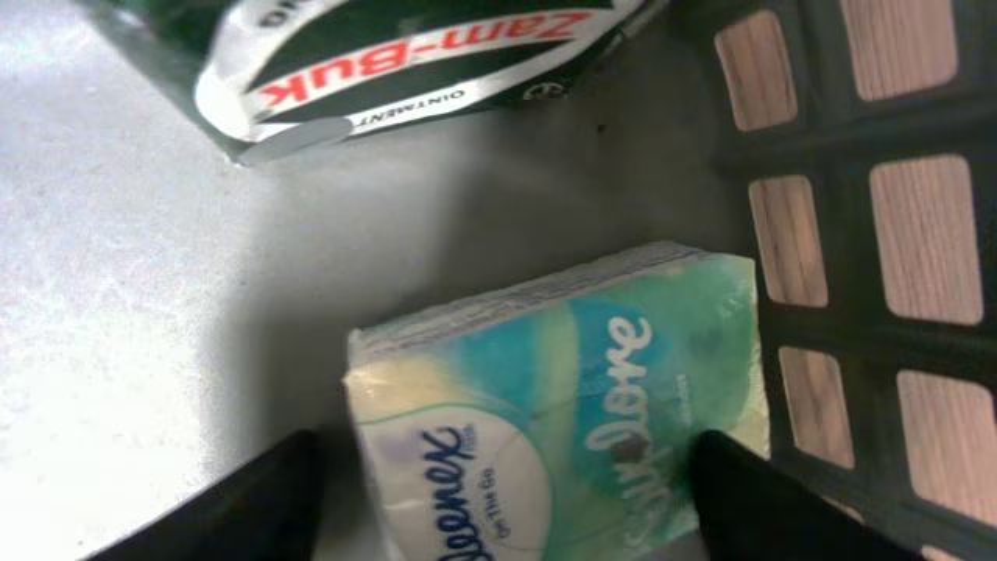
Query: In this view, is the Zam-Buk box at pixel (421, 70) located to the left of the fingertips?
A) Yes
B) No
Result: A
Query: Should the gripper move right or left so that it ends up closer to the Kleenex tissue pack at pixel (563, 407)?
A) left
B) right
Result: B
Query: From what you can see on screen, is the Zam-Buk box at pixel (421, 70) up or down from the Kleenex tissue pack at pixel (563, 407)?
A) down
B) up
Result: B
